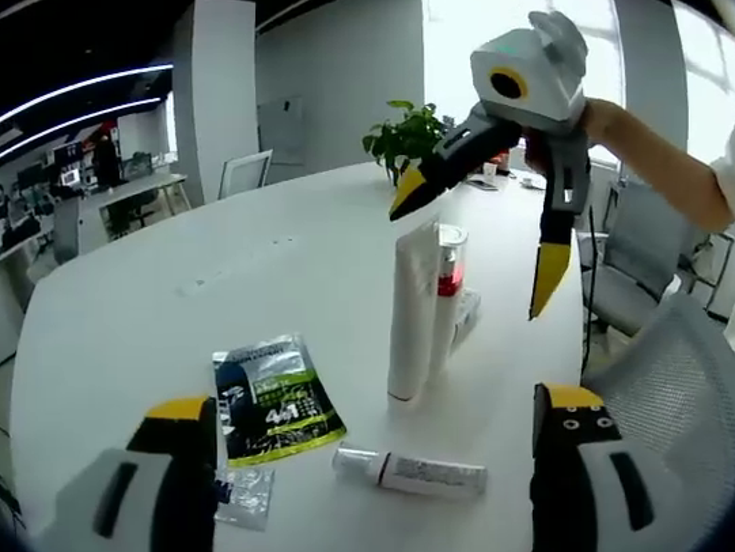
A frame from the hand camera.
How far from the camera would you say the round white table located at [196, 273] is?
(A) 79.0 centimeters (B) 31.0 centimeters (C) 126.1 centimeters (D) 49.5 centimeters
(D)

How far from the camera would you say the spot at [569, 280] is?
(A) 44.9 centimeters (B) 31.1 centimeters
(A)

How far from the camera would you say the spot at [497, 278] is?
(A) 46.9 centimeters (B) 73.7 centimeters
(A)

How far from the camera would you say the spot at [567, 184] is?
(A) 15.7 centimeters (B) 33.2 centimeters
(A)

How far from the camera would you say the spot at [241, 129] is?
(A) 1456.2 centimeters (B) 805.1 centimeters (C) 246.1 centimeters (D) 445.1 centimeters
(C)

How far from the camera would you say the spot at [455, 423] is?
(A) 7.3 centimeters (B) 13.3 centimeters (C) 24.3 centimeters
(C)

